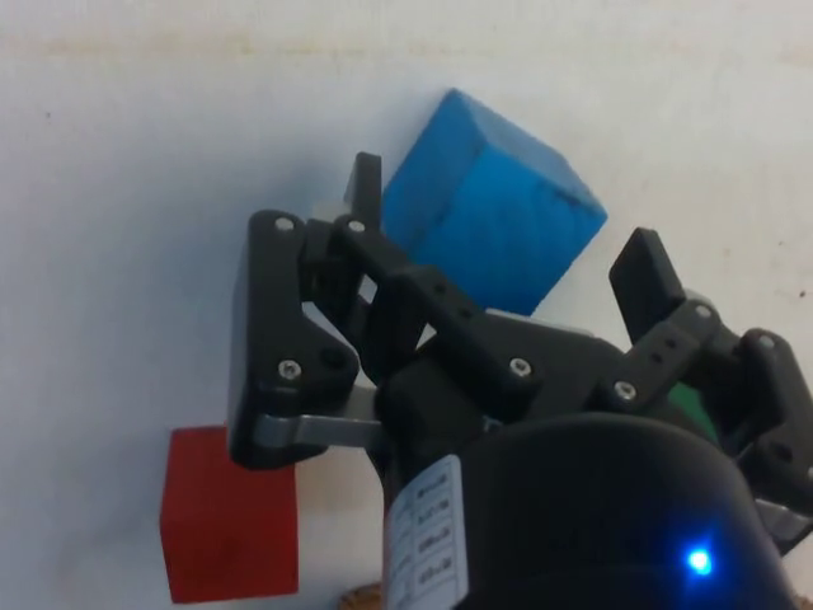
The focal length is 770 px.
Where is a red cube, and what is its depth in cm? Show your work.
Pixel: (226, 515)
Endpoints: (160, 516), (296, 512)
Size in the image = sqrt((296 - 160)^2 + (516 - 512)^2) = 136 px
Real size: about 4.8 cm
Distance from the camera = focal length * real size / size in the image = 770 * 4.8 / 136 = 27.2 cm
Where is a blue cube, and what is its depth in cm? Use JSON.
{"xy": [484, 203], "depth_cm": 22.0}
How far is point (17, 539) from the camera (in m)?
0.34
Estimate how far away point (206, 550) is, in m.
0.29
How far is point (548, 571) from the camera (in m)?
0.10
